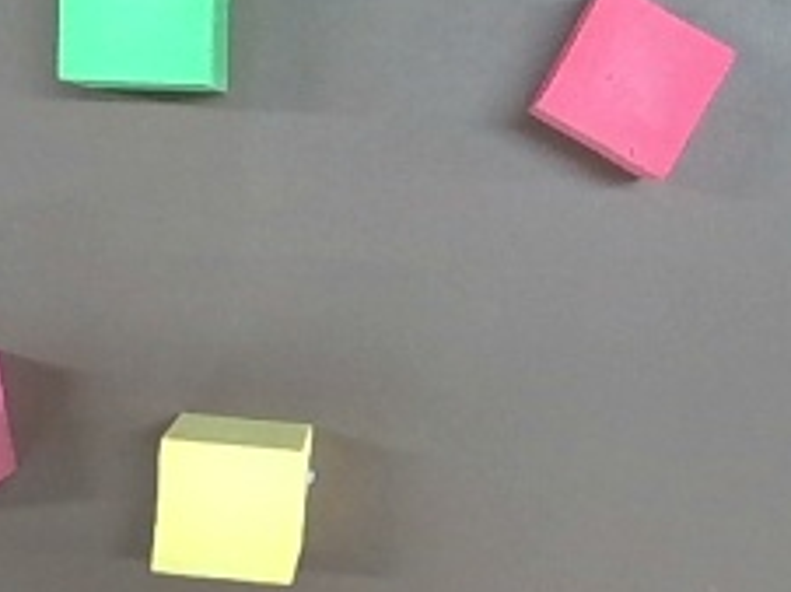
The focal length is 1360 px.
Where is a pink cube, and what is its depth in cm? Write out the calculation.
Position in the image: (638, 75)
Opposite edges: (595, 148), (672, 14)
Size in pixels = sqrt((672 - 595)^2 + (148 - 14)^2) = 155 px
Real size ≈ 6.2 cm
Depth = focal length * real size / size in pixels = 1360 * 6.2 / 155 = 54.4 cm
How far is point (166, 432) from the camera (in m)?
0.59
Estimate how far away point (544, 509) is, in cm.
64.4
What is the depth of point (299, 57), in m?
0.61
